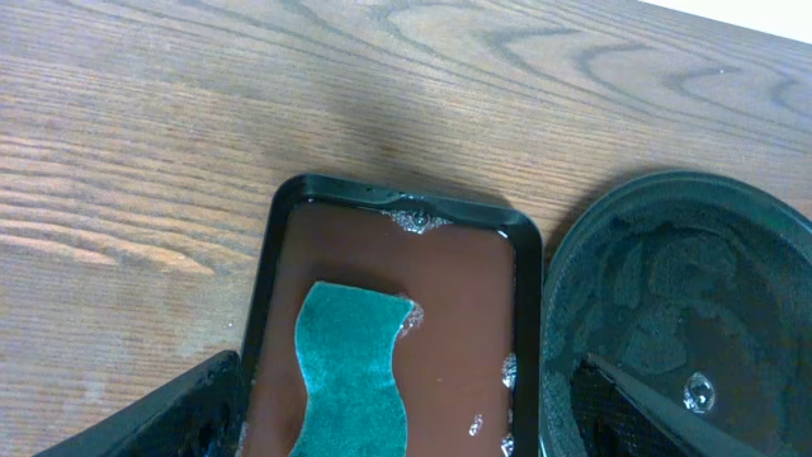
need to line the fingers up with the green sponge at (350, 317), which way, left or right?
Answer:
Left
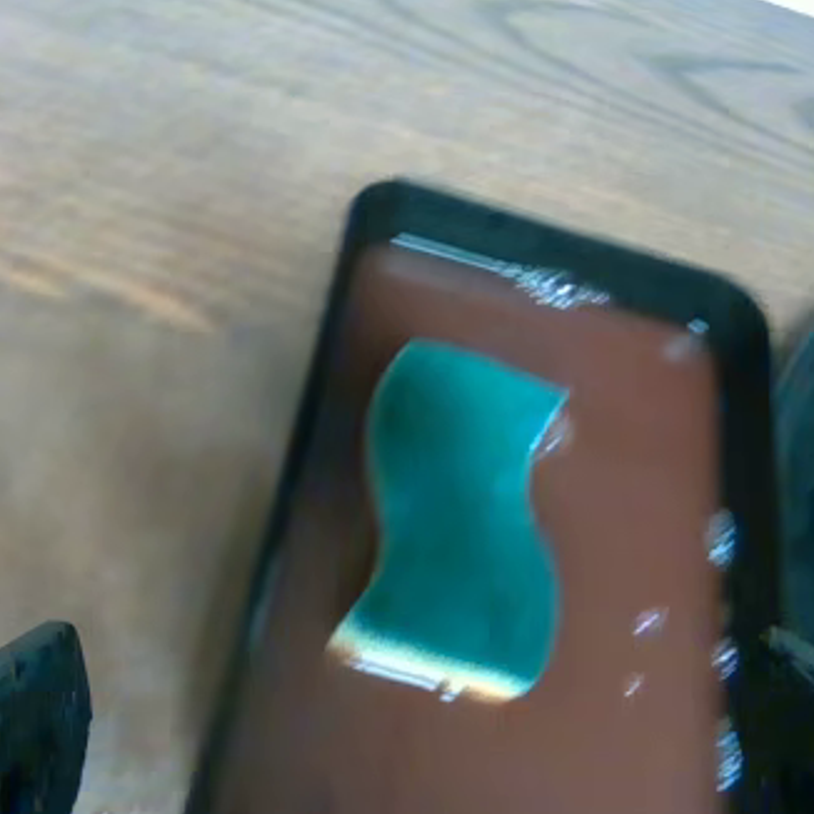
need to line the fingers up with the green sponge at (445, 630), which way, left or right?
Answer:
Right
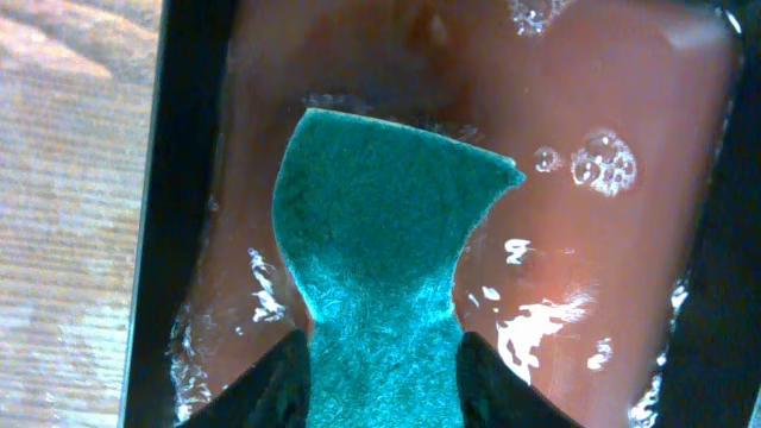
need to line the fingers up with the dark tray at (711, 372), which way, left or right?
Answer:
Right
